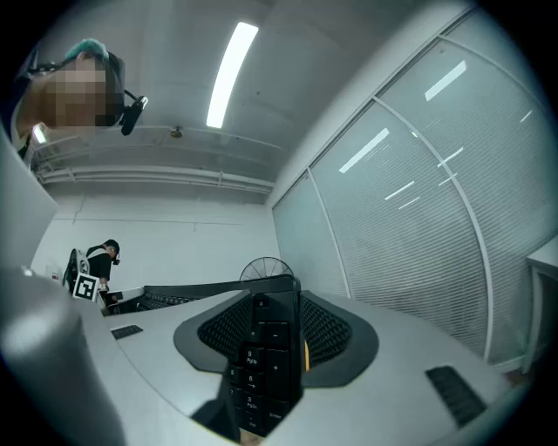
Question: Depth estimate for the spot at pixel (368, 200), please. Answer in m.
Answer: 0.736m

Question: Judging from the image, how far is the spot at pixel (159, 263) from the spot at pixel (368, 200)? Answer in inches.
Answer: 80.0in

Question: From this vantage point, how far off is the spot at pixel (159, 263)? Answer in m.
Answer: 1.143m

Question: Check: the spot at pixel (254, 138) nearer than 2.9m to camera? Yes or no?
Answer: Yes

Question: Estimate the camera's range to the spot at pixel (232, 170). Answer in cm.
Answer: 181.6cm

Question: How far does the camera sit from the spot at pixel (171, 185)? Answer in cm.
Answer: 141.8cm

